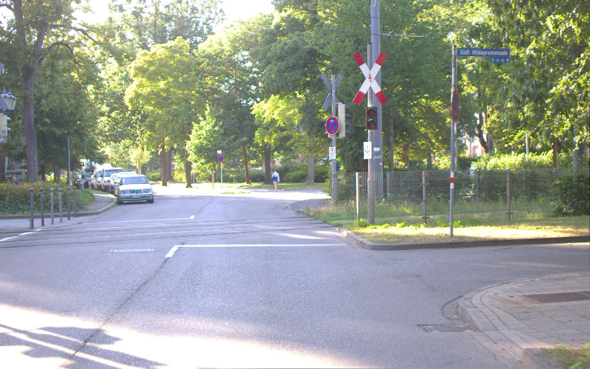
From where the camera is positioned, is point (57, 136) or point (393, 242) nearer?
point (393, 242)

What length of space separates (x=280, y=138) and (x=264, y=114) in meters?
2.32

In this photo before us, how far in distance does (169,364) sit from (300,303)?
3828 millimetres

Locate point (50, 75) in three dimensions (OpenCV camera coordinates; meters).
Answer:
(-12.43, -5.36, 54.06)

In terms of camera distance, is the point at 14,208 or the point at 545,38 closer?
the point at 545,38

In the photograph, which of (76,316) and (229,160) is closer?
(76,316)

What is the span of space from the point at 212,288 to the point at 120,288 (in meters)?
1.20

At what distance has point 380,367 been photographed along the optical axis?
8.30 metres

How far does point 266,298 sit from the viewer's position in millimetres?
12818

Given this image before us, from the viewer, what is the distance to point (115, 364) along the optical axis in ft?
27.8

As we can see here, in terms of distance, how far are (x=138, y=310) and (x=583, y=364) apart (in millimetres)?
5637

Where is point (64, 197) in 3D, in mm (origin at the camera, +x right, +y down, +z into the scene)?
(-7997, 578, 36875)

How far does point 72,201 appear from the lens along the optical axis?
122 feet

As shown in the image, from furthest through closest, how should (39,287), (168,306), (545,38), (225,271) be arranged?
(545,38), (225,271), (39,287), (168,306)

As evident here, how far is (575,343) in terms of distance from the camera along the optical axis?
30.1 ft

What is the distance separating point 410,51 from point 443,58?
434 cm

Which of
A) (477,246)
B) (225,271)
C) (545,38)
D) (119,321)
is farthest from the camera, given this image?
(545,38)

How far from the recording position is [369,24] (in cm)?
3812

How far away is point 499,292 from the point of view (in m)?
12.5

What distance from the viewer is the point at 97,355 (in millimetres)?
8977

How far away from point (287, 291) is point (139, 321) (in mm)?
2936

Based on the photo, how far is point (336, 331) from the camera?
33.5ft

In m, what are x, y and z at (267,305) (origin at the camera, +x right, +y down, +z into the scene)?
(-0.30, 1.43, 12.15)
